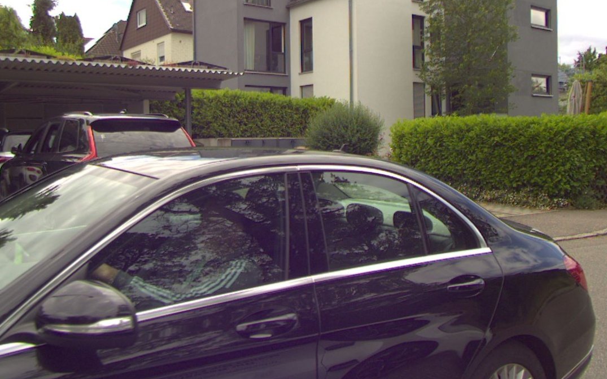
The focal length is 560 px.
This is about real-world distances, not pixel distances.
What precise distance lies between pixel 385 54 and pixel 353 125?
7403mm

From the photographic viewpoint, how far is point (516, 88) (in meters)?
24.6

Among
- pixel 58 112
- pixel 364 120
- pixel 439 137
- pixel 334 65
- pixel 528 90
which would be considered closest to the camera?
pixel 439 137

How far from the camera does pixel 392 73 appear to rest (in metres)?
24.0

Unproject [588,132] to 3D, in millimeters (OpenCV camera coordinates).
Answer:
(6091, -1213, 12731)

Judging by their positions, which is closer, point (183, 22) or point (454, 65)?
point (454, 65)

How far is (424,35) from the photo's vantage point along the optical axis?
22.1 meters

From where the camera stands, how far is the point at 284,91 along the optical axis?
84.1 feet

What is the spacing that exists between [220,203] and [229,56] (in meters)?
22.8

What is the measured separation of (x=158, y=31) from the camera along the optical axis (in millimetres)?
36221

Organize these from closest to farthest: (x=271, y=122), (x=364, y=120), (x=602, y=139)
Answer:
(x=602, y=139), (x=364, y=120), (x=271, y=122)

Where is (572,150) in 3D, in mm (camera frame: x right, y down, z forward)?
(5517, -805, 12224)

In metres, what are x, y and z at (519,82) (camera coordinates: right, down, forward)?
(9.19, -4.44, 24.78)

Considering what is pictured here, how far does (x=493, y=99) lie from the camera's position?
2164 centimetres

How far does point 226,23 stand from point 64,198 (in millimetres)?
23058

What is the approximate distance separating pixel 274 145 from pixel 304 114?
2.58 meters

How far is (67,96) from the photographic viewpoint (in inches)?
656

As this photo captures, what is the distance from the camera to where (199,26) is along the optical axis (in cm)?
2579

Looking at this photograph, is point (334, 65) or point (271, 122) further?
point (334, 65)

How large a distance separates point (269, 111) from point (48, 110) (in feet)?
26.0

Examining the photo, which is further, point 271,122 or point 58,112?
point 271,122

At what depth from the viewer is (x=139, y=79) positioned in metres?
13.7

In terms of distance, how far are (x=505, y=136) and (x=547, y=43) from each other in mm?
15938
